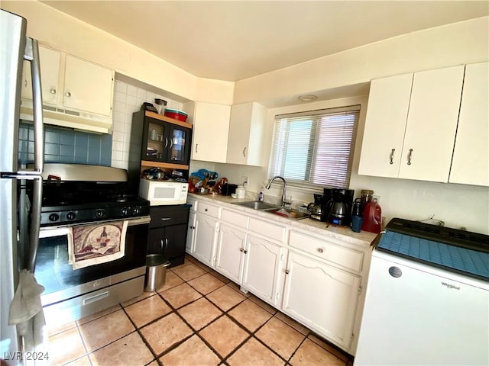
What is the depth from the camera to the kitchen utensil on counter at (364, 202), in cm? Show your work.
Edges: (372, 190), (359, 213)
True span across the line of sight ≈ 23.1 cm
Apparent span = √((372 − 359)² + (213 − 190)²) = 26 px
Focal length ≈ 200 px
Depth = focal length × true span / apparent span = 200 × 23.1 / 26 = 177.7 cm
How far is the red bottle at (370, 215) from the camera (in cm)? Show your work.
Edges: (373, 196), (370, 232)
True span across the line of sight ≈ 28.6 cm
Apparent span = √((373 − 370)² + (232 − 196)²) = 36 px
Depth = focal length × true span / apparent span = 200 × 28.6 / 36 = 158.9 cm
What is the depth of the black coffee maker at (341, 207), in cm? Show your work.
Edges: (342, 188), (338, 225)
True span across the line of sight ≈ 30.8 cm
Apparent span = √((342 − 338)² + (225 − 188)²) = 37 px
Depth = focal length × true span / apparent span = 200 × 30.8 / 37 = 166.5 cm
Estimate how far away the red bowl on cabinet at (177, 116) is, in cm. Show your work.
Edges: (164, 111), (187, 118)
True span across the line of sight ≈ 29.7 cm
Apparent span = √((187 − 164)² + (118 − 111)²) = 24 px
Depth = focal length × true span / apparent span = 200 × 29.7 / 24 = 247.5 cm
